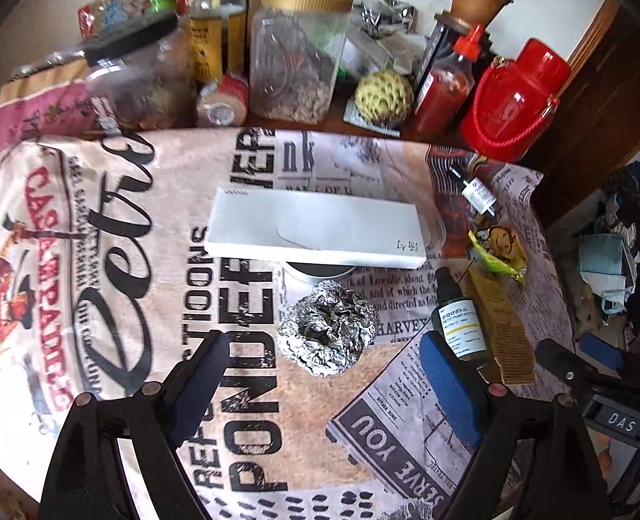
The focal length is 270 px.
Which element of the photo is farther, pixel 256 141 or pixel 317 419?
pixel 256 141

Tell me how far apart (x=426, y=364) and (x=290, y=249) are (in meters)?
0.109

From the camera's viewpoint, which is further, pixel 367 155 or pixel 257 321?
pixel 367 155

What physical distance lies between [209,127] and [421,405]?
321 millimetres

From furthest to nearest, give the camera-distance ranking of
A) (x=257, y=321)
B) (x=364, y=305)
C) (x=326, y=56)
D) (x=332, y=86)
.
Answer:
(x=332, y=86) → (x=326, y=56) → (x=257, y=321) → (x=364, y=305)

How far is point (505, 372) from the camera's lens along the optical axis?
0.144m

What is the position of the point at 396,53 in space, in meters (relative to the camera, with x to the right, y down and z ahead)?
(0.126, -0.345, 0.337)

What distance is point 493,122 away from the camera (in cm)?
23.8

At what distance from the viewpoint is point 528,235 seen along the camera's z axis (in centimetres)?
27.1

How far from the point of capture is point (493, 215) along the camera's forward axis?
0.810ft

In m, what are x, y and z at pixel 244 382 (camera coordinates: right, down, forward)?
(-0.052, 0.084, 0.166)

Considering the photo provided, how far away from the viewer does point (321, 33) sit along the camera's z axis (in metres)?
0.182

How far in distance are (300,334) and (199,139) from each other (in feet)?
0.675

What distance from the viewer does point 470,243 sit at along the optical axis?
0.245 metres

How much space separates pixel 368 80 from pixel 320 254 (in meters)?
0.222

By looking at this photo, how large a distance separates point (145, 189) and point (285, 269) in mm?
160

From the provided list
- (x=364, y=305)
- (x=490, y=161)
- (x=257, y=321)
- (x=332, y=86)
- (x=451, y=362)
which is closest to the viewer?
(x=451, y=362)

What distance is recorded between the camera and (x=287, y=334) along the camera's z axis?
0.151 metres

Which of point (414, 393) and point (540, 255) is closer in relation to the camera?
point (414, 393)

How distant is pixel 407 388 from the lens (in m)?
0.180

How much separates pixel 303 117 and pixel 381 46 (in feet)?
0.785

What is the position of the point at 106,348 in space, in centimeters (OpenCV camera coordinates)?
(-16.9, 6.9, 15.3)

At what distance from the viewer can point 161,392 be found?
0.067 meters
